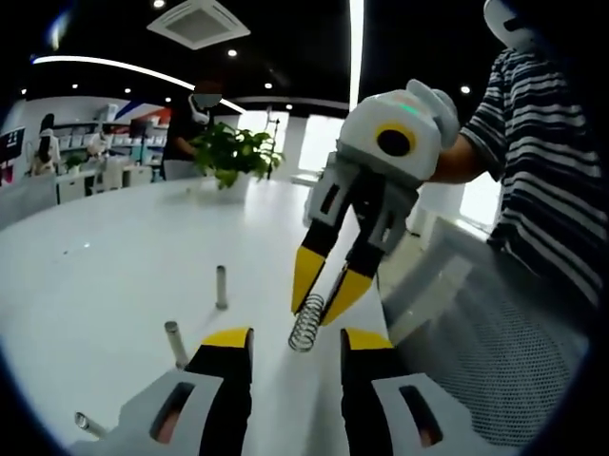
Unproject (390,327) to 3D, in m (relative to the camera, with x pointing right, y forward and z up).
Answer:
(0.149, 0.285, -0.152)

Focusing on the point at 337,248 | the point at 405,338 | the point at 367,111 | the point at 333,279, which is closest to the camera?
the point at 367,111

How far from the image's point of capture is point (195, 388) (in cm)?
4.7

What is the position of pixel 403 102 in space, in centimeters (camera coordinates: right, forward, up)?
(6.6, 9.4, 8.5)

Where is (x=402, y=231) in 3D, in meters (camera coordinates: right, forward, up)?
(0.080, 0.143, 0.003)

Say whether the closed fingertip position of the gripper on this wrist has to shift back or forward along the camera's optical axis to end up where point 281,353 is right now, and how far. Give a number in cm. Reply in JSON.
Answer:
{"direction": "forward", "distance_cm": 6.7}

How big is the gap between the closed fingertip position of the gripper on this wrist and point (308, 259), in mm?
48

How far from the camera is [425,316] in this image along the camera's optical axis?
0.238 m

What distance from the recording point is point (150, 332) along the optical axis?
0.511 ft

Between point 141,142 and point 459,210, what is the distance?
622.3cm

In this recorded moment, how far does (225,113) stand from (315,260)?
5.943 meters

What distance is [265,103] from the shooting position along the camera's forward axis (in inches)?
172.01

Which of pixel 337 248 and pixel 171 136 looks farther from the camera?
pixel 171 136

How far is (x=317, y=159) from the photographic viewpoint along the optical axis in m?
4.545

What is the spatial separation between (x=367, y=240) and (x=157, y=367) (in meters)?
0.219

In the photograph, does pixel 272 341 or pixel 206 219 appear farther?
pixel 206 219

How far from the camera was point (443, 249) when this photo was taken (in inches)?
9.78

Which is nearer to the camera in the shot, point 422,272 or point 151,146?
point 422,272

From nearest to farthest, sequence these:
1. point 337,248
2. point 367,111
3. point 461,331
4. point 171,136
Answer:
point 367,111, point 461,331, point 337,248, point 171,136

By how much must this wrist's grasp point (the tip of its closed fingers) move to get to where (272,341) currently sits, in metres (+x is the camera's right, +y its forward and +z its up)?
(-0.034, 0.081, -0.057)

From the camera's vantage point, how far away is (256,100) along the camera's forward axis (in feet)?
13.522

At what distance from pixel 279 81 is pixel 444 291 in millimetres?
4569

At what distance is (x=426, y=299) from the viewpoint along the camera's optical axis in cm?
24.9

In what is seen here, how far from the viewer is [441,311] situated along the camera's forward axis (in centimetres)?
22.0

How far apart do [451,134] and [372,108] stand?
0.065m

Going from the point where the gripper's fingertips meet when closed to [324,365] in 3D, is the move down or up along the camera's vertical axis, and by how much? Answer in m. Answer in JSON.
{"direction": "down", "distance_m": 0.076}

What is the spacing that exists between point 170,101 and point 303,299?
565.0 centimetres
